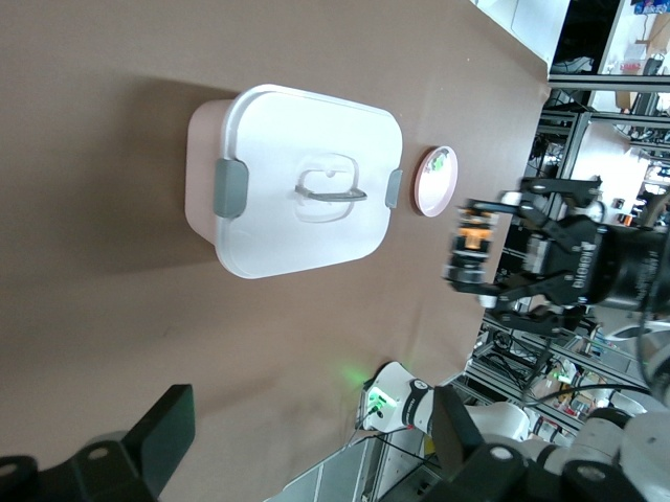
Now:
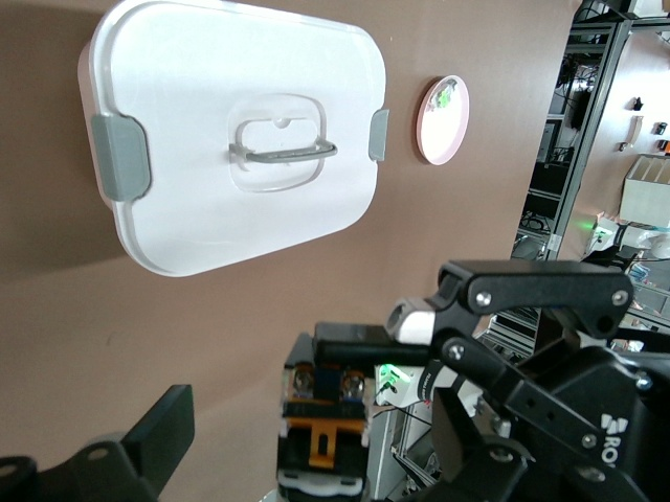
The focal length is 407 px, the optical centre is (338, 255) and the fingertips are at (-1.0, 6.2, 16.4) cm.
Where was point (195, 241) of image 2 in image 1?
[264, 252]
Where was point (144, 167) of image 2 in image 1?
[244, 196]
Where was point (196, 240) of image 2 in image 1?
[264, 251]
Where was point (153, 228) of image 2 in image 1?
[240, 239]
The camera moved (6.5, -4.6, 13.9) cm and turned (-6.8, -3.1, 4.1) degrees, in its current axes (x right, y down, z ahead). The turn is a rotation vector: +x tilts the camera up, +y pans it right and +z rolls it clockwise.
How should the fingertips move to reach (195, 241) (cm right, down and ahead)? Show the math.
In image 1: (264, 252)
Lens distortion: small
Corrected for the turn = (264, 252) rotated by (6.8, 3.1, -4.1) degrees = (284, 208)
Parallax in x = 284 − 195 = 89 px
Pixels from centre = 284 − 338 = -54 px
Depth = (focal length × move right − pixels from centre × move ahead) / parallax = (407 × 6.5 − (-54) × 13.9) / 89 = (2645.5 − (-750.6)) / 89 = 3396.1 / 89 = 38.2 cm
Right of the camera = (x − centre x) × depth / focal length = (195 − 338) × 38.2 / 407 = -13.4 cm
Down from the camera = (y − centre y) × depth / focal length = (241 − 255) × 38.2 / 407 = -1.3 cm
From the fingertips = (right, down, depth) − fingertips = (-13.4, -1.3, 38.2) − (-1.0, 6.2, 16.4) = (-12.4, -7.5, 21.8) cm
If I closed now, would that point be between the fingertips? no
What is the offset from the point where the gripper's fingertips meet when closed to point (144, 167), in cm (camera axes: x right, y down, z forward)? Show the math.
In image 1: (244, 196)
Lens distortion: small
Corrected for the turn = (244, 196) rotated by (6.8, 3.1, -4.1) degrees = (259, 153)
Parallax in x = 259 − 144 = 115 px
Pixels from centre = 259 − 338 = -79 px
Depth = (focal length × move right − pixels from centre × move ahead) / parallax = (407 × 6.5 − (-79) × 13.9) / 115 = (2645.5 − (-1098.1)) / 115 = 3743.6 / 115 = 32.6 cm
Right of the camera = (x − centre x) × depth / focal length = (144 − 338) × 32.6 / 407 = -15.5 cm
Down from the camera = (y − centre y) × depth / focal length = (167 − 255) × 32.6 / 407 = -7.0 cm
From the fingertips = (right, down, depth) − fingertips = (-15.5, -7.0, 32.6) − (-1.0, 6.2, 16.4) = (-14.5, -13.2, 16.2) cm
If I closed now, would that point be between the fingertips? no
